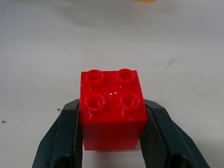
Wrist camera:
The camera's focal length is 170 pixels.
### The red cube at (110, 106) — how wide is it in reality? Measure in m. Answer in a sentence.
My estimate is 0.03 meters.

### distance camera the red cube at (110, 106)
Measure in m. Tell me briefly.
Somewhere near 0.08 meters.

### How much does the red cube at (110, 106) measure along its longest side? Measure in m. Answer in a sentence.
It's 0.04 meters long.

